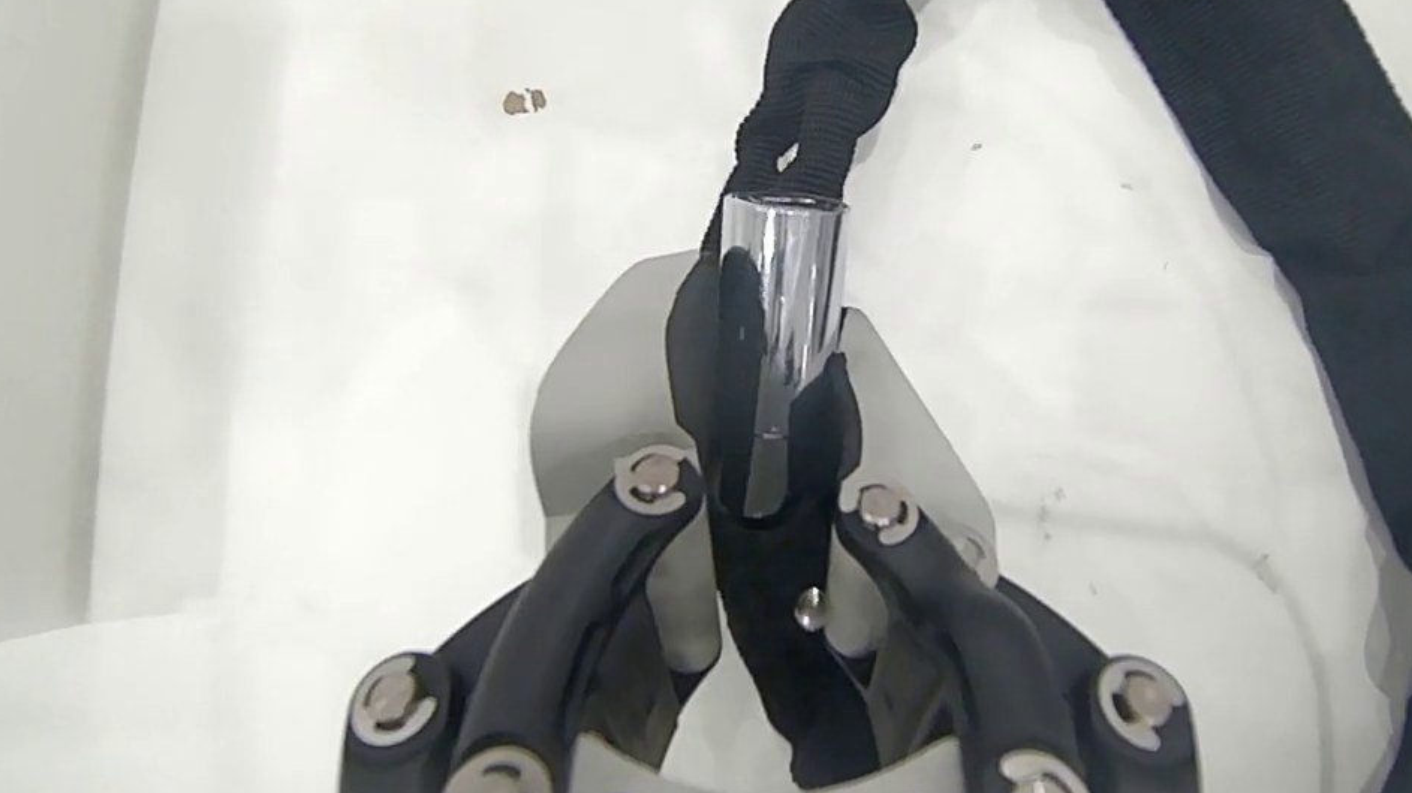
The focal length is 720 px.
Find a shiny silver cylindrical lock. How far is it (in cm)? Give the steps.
Location: (782, 249)
Edge pixels: (774, 513), (784, 194)
Apparent span = √((784 − 774)² + (513 − 194)²) = 319 px
Actual span ≈ 4.7 cm
Depth = focal length × actual span / apparent span = 720 × 4.7 / 319 = 10.6 cm
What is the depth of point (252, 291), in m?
0.151
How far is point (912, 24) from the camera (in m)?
0.147
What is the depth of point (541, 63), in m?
0.156
